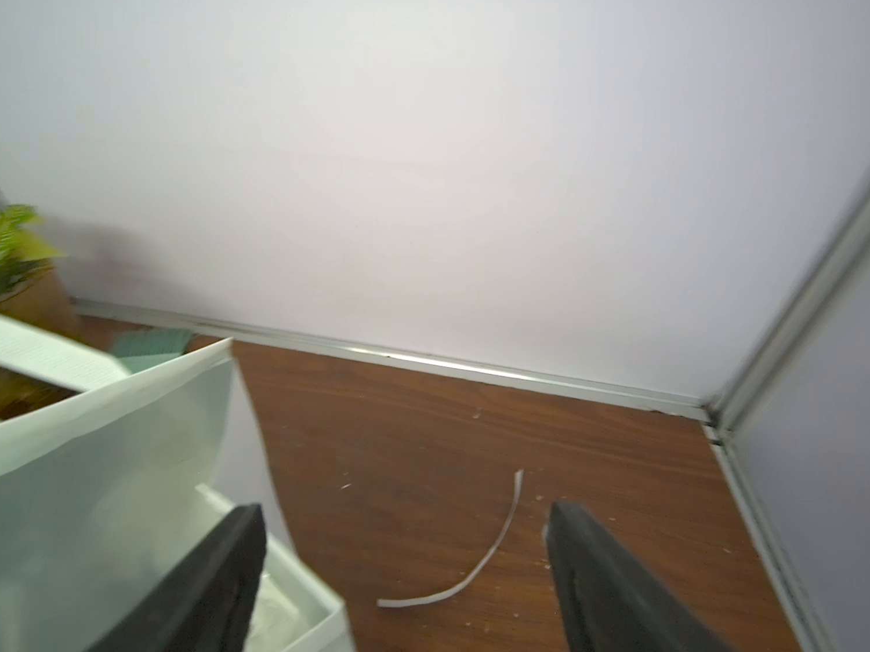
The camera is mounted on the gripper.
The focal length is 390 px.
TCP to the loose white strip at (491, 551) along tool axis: 20.0 cm.
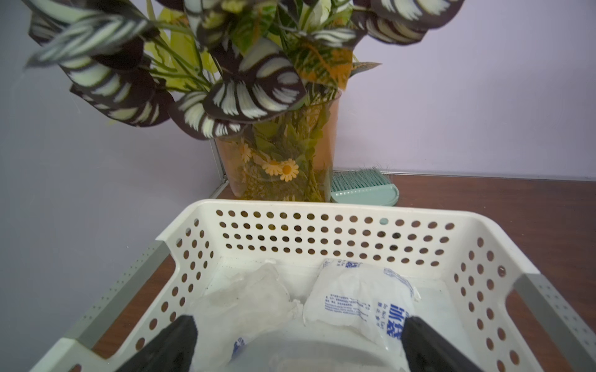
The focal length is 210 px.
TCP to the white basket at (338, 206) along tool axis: 13.3 cm.
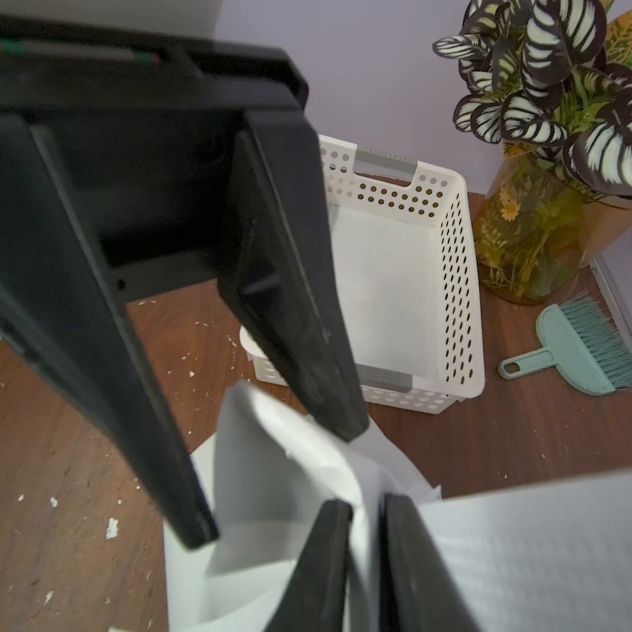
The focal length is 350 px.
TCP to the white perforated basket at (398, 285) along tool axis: 37.3 cm.
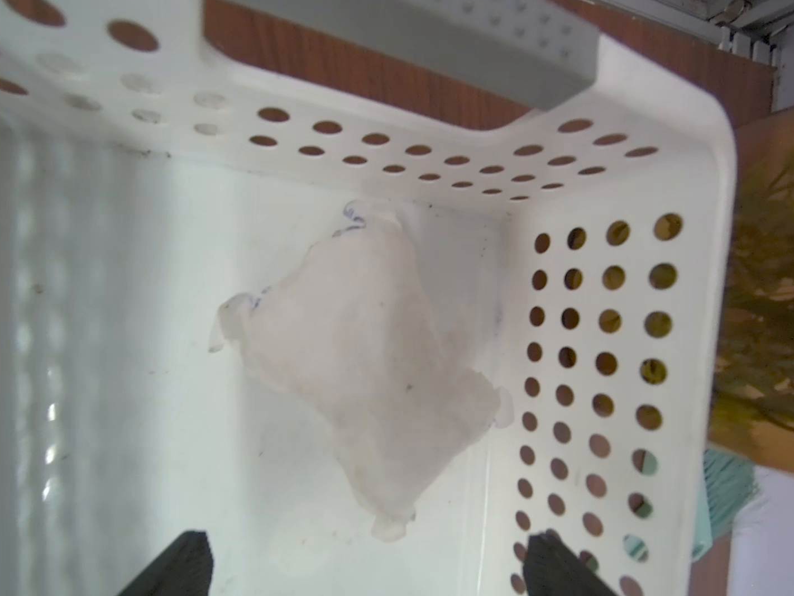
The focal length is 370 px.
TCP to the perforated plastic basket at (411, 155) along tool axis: 6.5 cm.
